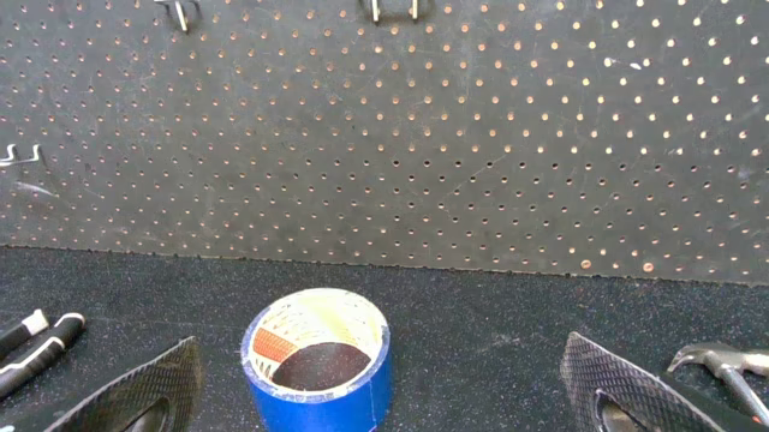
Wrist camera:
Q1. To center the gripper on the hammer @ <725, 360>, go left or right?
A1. Confirmed: right.

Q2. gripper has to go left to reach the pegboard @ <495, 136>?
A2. no

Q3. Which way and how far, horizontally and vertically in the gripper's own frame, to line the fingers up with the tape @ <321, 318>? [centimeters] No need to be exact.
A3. The sideways and vertical offset from the gripper's axis to the tape @ <321, 318> is 5 centimeters left and 12 centimeters down.

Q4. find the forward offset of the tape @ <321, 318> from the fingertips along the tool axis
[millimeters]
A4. 142 millimeters in the pointing direction.

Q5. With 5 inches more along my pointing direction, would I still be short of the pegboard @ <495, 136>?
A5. yes

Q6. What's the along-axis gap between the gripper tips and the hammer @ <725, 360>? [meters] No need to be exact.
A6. 0.11 meters in the pointing direction.

